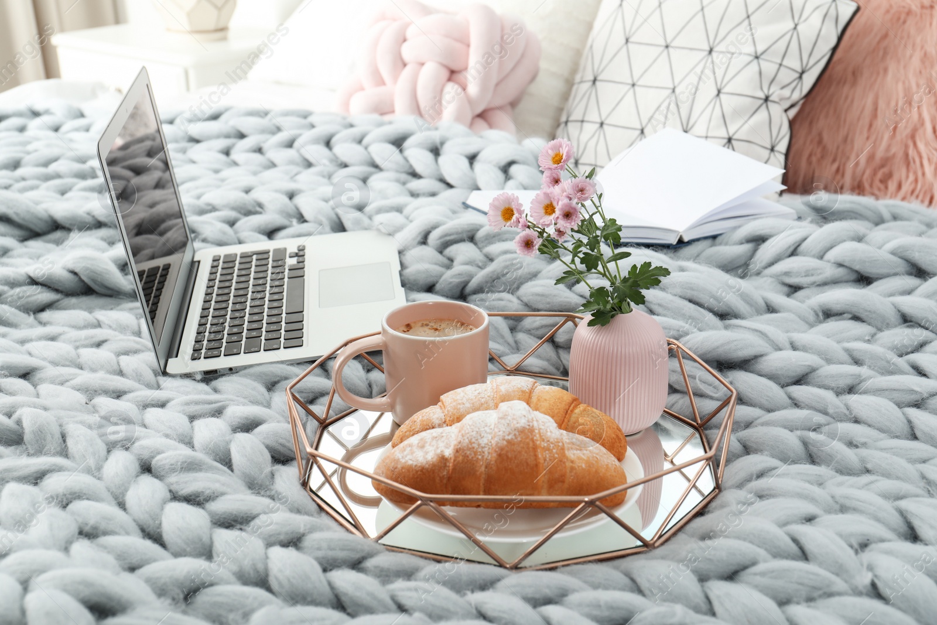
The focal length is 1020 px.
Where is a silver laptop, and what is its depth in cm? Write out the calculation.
Location: (232, 276)
Edge pixels: (98, 156), (354, 335)
Apparent size = sqrt((354 - 98)^2 + (335 - 156)^2) = 312 px
Physical size: about 27.7 cm
Depth = focal length * physical size / apparent size = 1020 * 27.7 / 312 = 90.6 cm
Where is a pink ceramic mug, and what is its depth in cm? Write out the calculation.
Location: (420, 358)
Edge pixels: (339, 393), (487, 328)
Apparent size = sqrt((487 - 339)^2 + (393 - 328)^2) = 162 px
Physical size: about 11.7 cm
Depth = focal length * physical size / apparent size = 1020 * 11.7 / 162 = 73.7 cm
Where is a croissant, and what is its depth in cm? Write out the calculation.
Location: (501, 461)
Edge pixels: (379, 461), (618, 461)
Apparent size = 618 - 379 = 239 px
Physical size: about 14.6 cm
Depth = focal length * physical size / apparent size = 1020 * 14.6 / 239 = 62.3 cm
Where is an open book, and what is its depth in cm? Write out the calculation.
Location: (679, 190)
Edge pixels: (468, 196), (783, 187)
Apparent size = sqrt((783 - 468)^2 + (196 - 187)^2) = 315 px
Physical size: about 31.3 cm
Depth = focal length * physical size / apparent size = 1020 * 31.3 / 315 = 101.4 cm
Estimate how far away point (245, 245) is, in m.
1.036
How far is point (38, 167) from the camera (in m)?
1.161
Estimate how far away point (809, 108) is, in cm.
129.7
